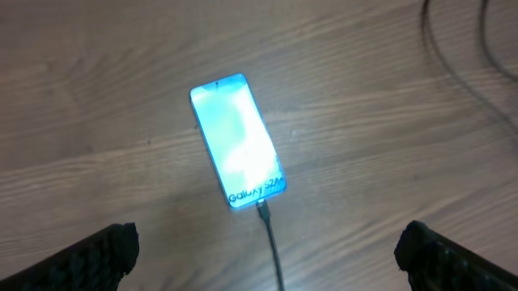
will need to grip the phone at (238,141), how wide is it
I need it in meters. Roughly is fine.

Somewhere near 0.07 meters.

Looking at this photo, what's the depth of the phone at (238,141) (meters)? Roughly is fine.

Roughly 0.32 meters from the viewpoint.

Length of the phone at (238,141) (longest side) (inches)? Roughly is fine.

Around 6 inches long.

